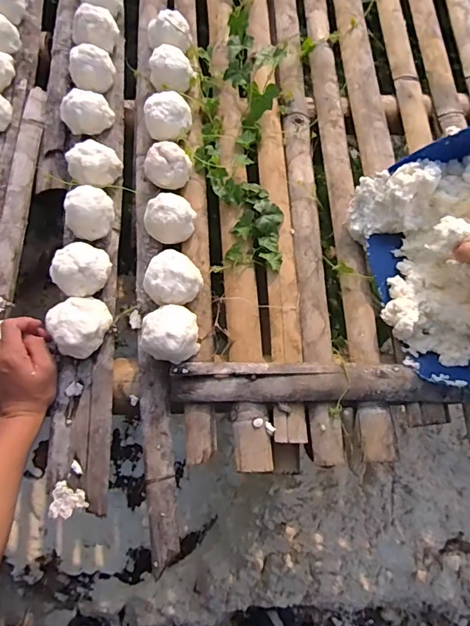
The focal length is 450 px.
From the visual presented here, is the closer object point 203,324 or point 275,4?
point 203,324

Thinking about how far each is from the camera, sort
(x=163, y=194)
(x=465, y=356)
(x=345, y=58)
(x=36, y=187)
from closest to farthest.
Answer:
1. (x=465, y=356)
2. (x=163, y=194)
3. (x=36, y=187)
4. (x=345, y=58)

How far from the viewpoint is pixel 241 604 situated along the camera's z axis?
111.4 centimetres

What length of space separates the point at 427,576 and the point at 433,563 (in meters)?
0.033

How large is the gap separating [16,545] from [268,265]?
3.586 ft

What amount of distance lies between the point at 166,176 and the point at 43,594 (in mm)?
1138

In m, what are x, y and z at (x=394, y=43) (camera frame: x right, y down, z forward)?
(0.270, -0.455, 0.743)

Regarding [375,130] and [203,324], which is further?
[375,130]

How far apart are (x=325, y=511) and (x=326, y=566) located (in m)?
0.126

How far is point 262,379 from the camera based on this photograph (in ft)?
1.829

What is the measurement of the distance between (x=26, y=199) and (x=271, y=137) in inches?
14.85

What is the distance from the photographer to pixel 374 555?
1.095 meters

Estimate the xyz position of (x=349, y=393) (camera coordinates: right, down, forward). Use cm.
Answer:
(14.1, 9.9, 55.0)

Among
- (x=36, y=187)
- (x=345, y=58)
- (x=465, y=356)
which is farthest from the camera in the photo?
(x=345, y=58)

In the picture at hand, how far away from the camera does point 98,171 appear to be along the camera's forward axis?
634mm

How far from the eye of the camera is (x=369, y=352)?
0.577 m

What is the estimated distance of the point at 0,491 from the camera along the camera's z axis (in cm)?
44.6

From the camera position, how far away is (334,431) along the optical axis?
54.9 cm

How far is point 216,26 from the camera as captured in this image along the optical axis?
748 millimetres

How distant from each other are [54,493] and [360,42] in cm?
81.6

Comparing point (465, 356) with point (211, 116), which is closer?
point (465, 356)

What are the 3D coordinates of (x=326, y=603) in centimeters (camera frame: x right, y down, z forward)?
(22.6, 71.6, 112.0)

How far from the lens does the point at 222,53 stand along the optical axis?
729 millimetres
